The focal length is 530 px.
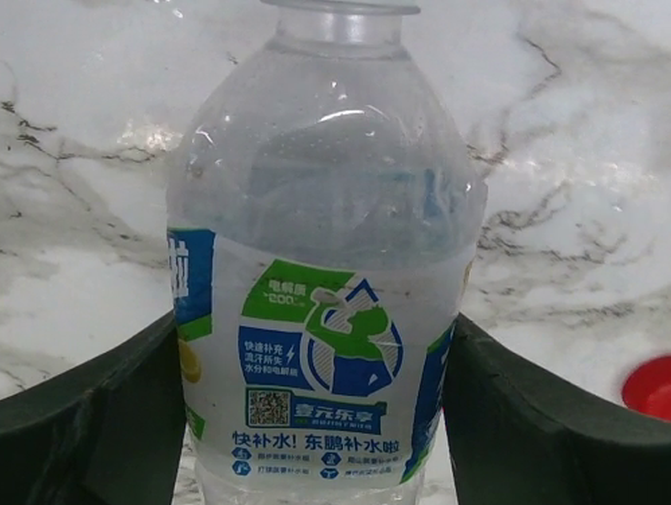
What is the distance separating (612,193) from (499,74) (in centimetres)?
5.7

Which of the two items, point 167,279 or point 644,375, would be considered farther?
point 644,375

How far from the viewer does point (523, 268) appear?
7.20 inches

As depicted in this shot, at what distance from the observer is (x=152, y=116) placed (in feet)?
0.507

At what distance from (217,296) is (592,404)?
0.230ft

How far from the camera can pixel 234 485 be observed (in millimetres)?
134

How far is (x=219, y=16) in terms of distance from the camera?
14.2 centimetres

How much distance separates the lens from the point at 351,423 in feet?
0.397

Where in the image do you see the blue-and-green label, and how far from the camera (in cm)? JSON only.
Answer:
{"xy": [318, 366], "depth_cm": 11.2}

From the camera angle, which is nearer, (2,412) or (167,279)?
(2,412)

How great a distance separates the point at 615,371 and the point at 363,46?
0.160 m

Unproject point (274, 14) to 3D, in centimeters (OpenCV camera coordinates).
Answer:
(-1.6, -6.4, 14.1)

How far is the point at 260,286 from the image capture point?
0.339ft

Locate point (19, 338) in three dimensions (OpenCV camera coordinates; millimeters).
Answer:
(-116, 32, 193)

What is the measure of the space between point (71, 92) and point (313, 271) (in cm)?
10.0

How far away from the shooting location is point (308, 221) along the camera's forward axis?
101mm

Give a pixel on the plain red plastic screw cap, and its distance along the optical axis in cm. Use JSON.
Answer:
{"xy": [668, 389], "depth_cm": 19.8}

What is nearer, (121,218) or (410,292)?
(410,292)

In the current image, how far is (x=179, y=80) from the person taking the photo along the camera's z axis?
0.150 meters
